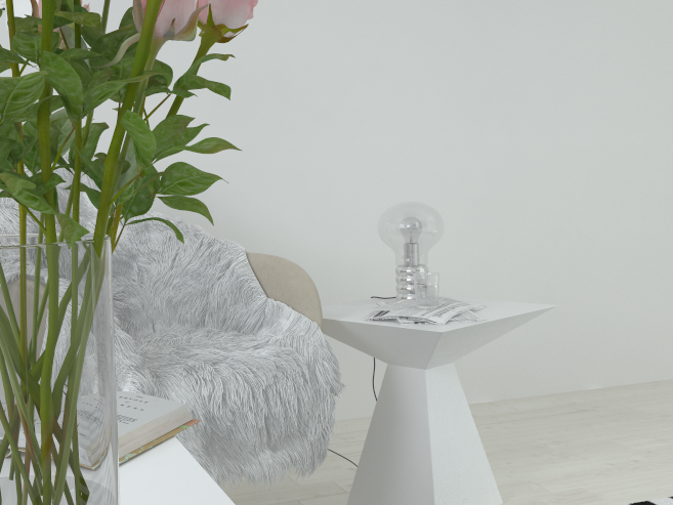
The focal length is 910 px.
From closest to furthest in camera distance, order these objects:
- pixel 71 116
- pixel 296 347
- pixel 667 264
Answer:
pixel 71 116, pixel 296 347, pixel 667 264

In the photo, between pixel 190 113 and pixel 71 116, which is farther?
pixel 190 113

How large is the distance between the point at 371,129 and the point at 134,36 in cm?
274

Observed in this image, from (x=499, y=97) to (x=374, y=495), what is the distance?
1.74 metres

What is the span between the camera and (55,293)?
0.58 metres

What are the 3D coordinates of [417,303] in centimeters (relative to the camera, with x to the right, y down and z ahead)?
(20, 13, 231)

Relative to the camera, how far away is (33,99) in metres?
0.53

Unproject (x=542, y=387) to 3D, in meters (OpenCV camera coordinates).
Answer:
(0.80, 0.53, 3.65)

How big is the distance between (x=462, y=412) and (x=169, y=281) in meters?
0.84

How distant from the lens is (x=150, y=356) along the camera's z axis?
197 cm

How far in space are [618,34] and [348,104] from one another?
1.23 m

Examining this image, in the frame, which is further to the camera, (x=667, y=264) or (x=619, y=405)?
(x=667, y=264)

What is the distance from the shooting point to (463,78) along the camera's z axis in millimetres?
3442

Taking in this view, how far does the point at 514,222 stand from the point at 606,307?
0.55m

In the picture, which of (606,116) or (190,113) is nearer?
(190,113)

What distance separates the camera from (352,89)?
3.27m

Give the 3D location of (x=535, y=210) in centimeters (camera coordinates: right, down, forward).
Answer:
(77, -17, 360)

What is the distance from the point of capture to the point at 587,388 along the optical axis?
12.3 feet

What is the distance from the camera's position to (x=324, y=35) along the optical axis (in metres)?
3.21

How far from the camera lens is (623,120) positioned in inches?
147

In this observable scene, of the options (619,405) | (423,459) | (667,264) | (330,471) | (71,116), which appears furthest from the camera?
(667,264)

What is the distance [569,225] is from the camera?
3663mm

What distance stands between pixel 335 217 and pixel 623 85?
136cm
